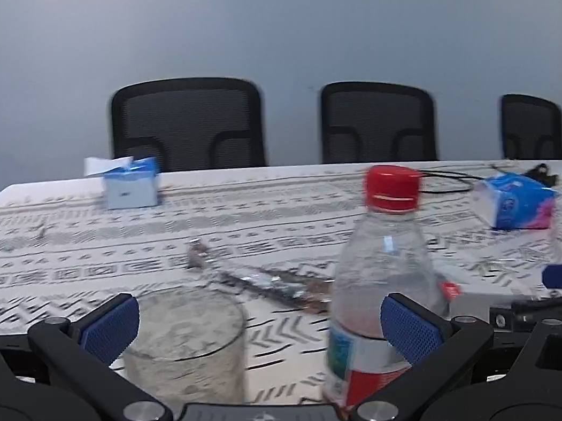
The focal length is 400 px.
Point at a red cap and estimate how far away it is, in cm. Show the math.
Pixel: (393, 188)
Opposite edges: (363, 189), (420, 189)
Size in pixels = 420 - 363 = 57 px
True size ~ 3.3 cm
Distance from the camera = focal length * true size / size in pixels = 400 * 3.3 / 57 = 23.2 cm
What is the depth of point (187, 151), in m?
1.165
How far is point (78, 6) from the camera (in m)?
1.520
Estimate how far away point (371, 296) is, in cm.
21.8
